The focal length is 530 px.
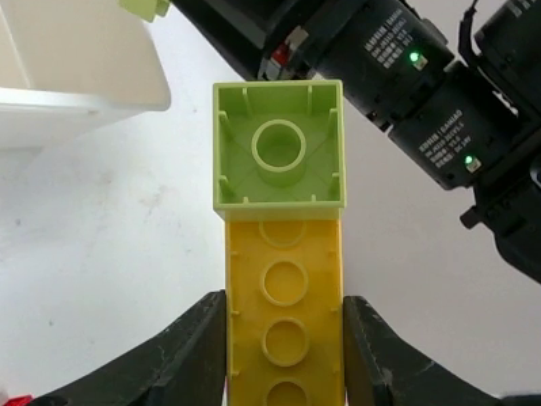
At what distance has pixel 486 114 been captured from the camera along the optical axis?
0.261 meters

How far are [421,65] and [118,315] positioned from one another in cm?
25.9

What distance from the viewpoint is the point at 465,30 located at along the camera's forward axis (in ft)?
0.883

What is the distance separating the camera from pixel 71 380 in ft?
1.064

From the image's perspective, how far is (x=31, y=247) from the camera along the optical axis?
0.332 metres

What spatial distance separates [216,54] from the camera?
2.114ft

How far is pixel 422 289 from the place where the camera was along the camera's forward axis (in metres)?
0.730

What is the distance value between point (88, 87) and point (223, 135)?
25.1cm

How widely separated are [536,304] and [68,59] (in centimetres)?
62.4

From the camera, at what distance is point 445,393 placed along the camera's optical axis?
2.99 inches

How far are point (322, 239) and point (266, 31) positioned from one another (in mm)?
143

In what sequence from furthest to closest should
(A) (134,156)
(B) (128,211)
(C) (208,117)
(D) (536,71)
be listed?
(C) (208,117) → (A) (134,156) → (B) (128,211) → (D) (536,71)

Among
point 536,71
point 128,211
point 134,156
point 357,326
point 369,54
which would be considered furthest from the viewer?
point 134,156

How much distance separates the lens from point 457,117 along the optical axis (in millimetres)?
267

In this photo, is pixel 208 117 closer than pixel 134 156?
No

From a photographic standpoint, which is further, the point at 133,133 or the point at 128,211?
the point at 133,133

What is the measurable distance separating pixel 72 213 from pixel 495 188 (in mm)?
269

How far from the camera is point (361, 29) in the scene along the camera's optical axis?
267 mm

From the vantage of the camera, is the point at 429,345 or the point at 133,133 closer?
the point at 133,133

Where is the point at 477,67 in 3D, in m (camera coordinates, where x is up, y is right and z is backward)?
(0.067, 0.102, -0.258)

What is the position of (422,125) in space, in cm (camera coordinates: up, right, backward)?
(4.0, 7.9, -27.5)

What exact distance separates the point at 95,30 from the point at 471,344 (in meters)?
0.619

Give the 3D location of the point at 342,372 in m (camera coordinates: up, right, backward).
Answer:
(-0.044, 0.019, -0.133)
